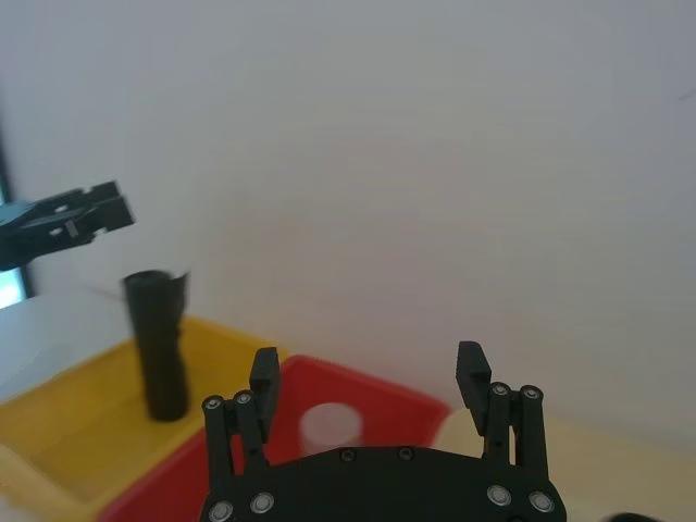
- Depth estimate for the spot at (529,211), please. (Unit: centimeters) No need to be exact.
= 37
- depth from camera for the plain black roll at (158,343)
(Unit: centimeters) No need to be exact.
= 43
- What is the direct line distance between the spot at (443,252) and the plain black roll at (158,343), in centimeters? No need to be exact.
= 30
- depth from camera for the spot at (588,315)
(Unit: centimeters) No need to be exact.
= 37
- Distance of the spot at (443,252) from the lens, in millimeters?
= 414
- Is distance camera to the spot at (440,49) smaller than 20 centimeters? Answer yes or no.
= no
